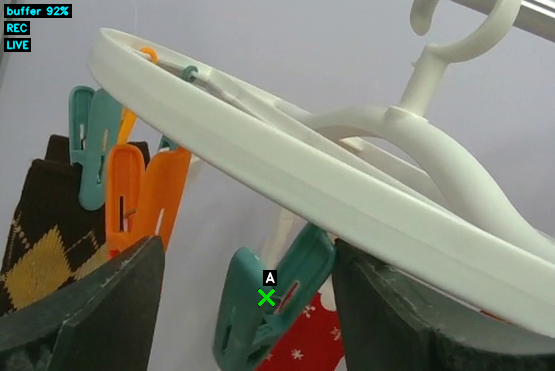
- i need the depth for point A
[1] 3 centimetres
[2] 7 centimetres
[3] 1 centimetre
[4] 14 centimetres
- 4
